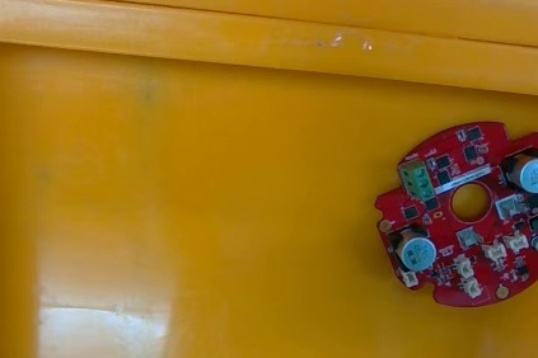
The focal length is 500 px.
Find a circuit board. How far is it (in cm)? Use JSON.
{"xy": [527, 194], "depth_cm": 23.1}
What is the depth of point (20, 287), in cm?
24.5
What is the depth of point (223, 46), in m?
0.152
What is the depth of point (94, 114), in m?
0.219
